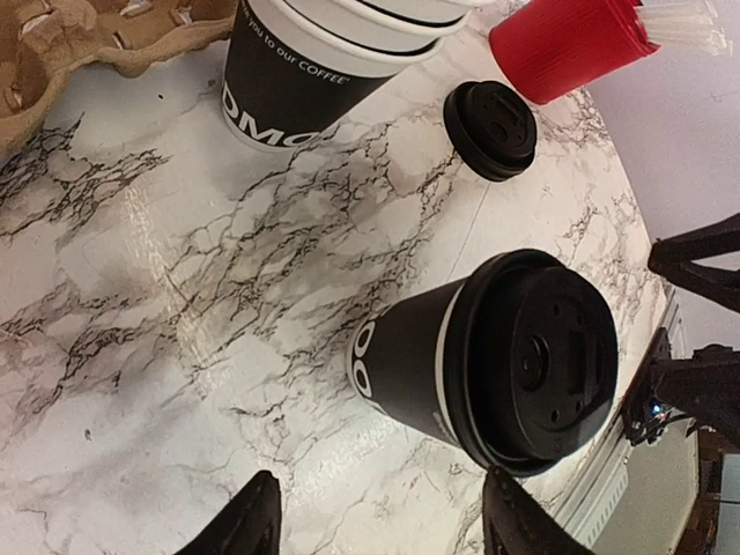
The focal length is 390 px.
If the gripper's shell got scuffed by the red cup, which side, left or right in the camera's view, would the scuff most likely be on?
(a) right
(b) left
a
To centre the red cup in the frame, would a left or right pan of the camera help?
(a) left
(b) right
b
